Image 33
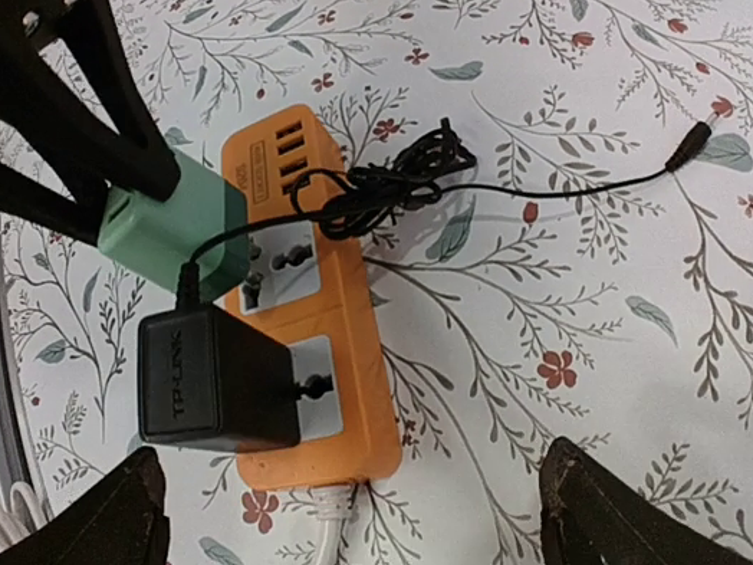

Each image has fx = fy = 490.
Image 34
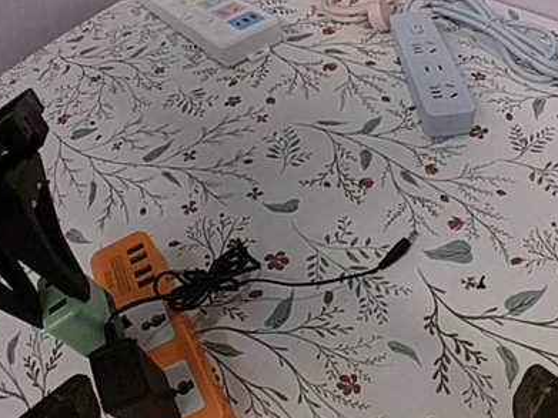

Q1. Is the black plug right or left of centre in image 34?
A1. left

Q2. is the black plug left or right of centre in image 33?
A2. left

